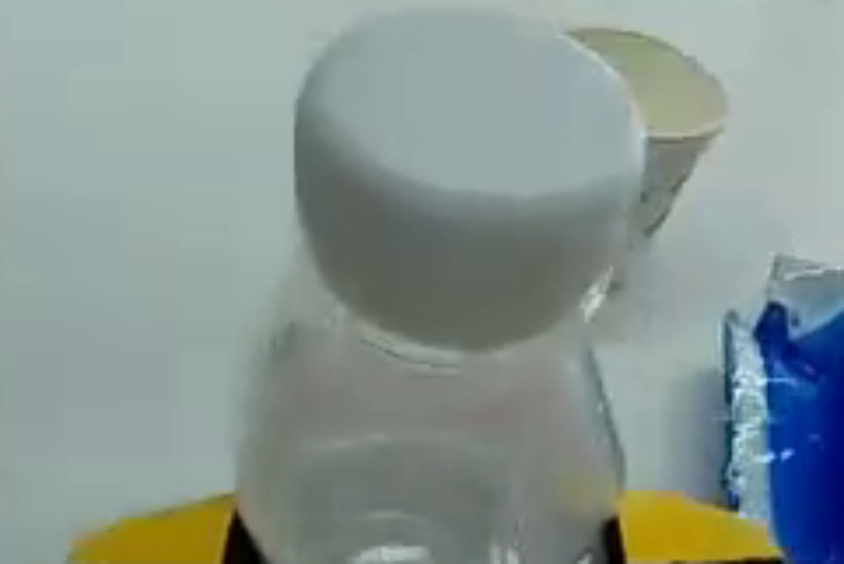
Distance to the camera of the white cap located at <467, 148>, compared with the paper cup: closer.
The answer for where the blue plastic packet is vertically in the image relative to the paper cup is down.
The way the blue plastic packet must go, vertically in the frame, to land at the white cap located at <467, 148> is up.
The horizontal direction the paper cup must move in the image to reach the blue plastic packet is right.
